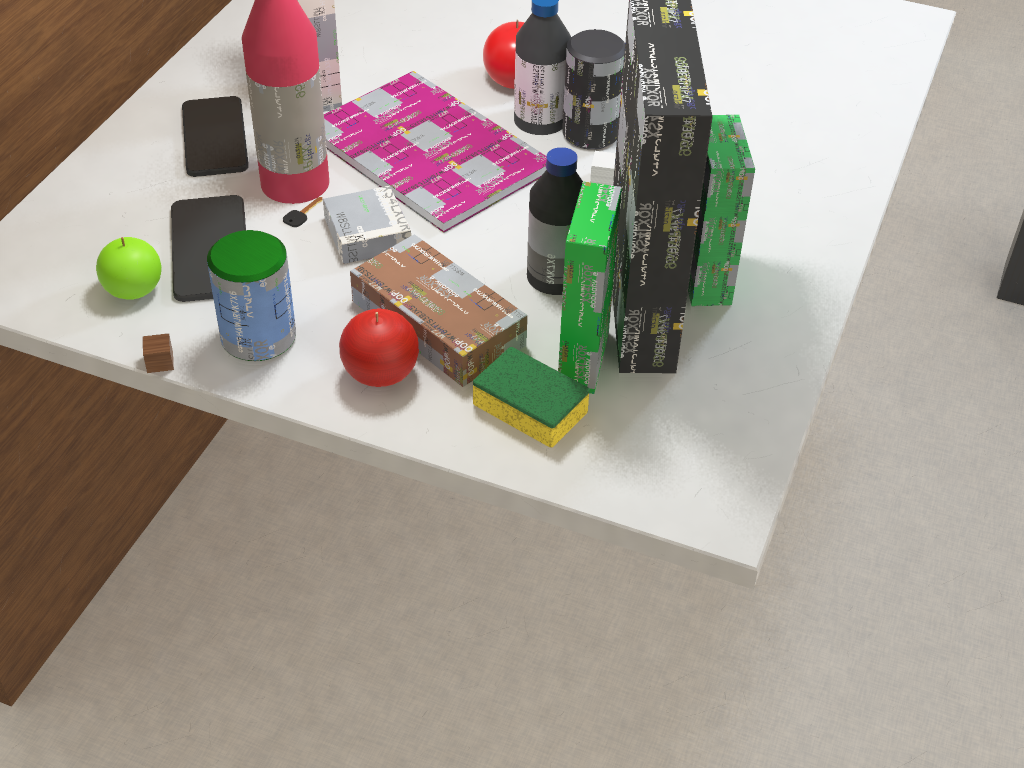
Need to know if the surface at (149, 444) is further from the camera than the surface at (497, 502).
Yes
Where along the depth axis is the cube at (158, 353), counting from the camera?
1.37 metres
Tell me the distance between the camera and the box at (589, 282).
1.28 metres
